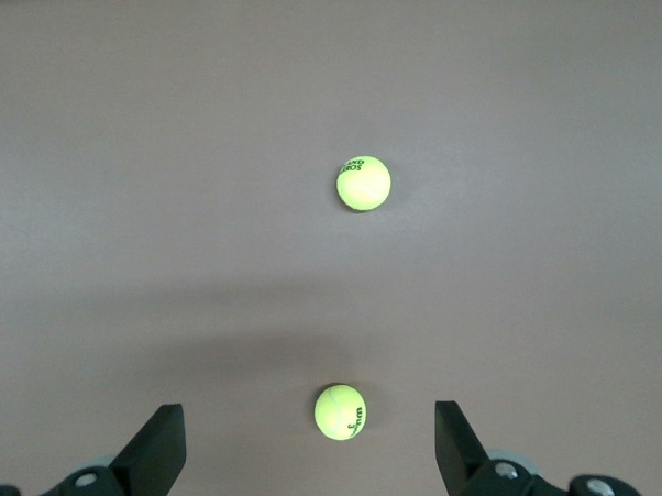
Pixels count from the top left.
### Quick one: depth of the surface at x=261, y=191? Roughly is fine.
Around 22 in.

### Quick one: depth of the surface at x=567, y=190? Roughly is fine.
Around 22 in.

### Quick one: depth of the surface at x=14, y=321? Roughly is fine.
Around 23 in.

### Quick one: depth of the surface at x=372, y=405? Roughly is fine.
Around 23 in.

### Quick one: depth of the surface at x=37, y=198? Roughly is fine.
Around 22 in.

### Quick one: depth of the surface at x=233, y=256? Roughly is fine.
Around 22 in.

